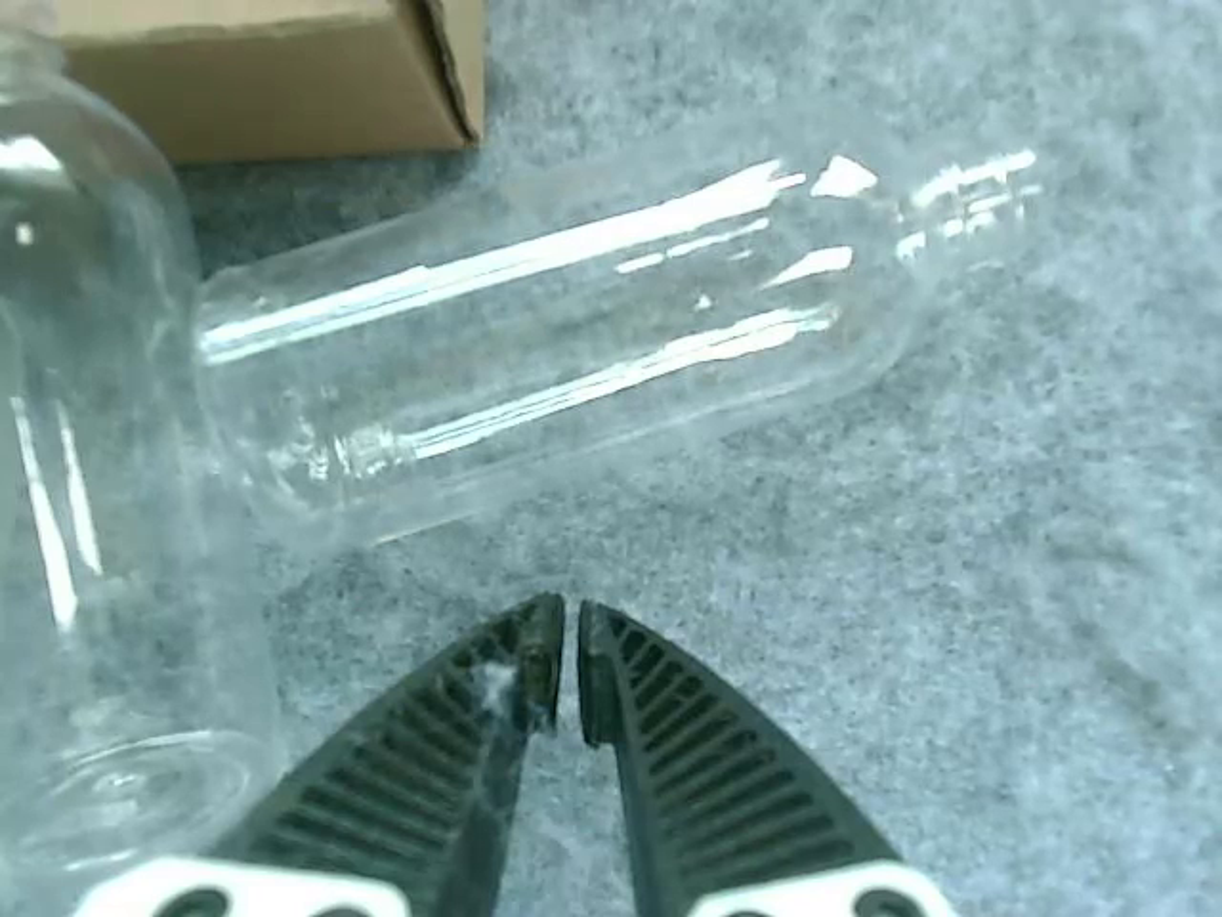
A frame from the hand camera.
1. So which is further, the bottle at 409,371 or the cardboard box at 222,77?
the bottle
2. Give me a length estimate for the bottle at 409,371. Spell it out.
one hundred forty-one millimetres
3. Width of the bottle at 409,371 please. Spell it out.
fifty millimetres
